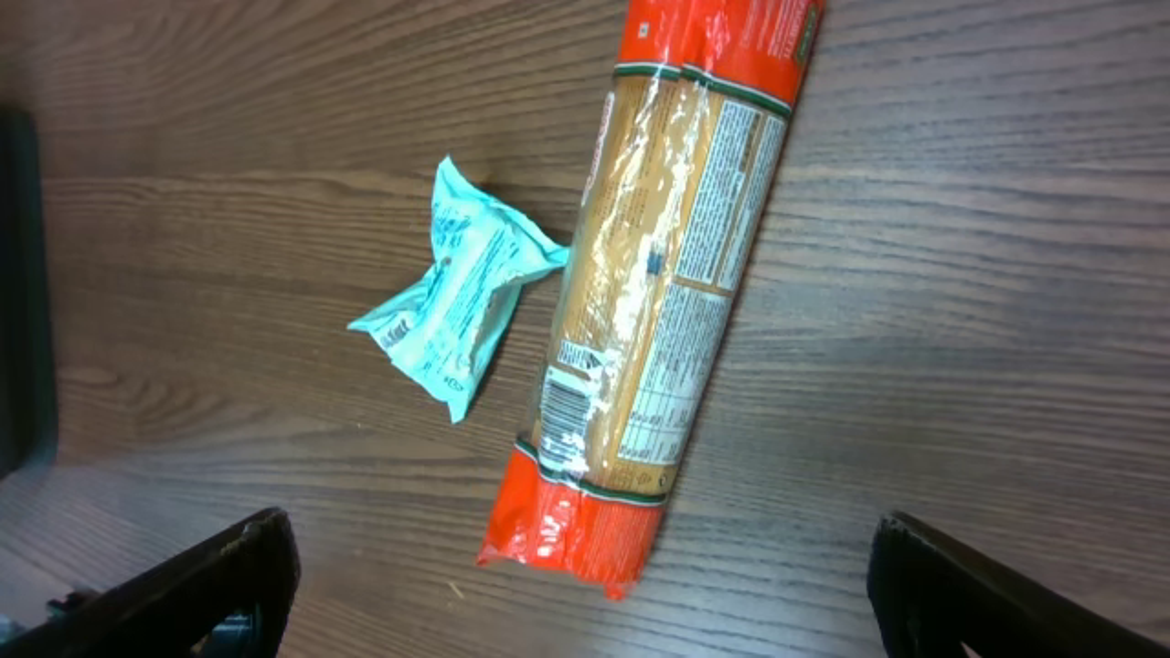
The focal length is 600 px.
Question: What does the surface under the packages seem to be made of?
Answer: It seems to be made of wood, or something finished to look like wood.

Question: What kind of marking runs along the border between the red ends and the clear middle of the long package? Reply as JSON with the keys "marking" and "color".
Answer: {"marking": "stripe", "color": "dark green with a thin white edge"}

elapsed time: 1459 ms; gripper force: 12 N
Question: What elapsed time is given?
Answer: The elapsed time given is 1459 ms.

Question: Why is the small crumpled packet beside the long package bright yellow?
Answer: It's not yellow; it's light turquoise.

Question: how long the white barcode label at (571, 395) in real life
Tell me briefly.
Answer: Physically, the white barcode label at (571, 395) is about 0.045 m in length.

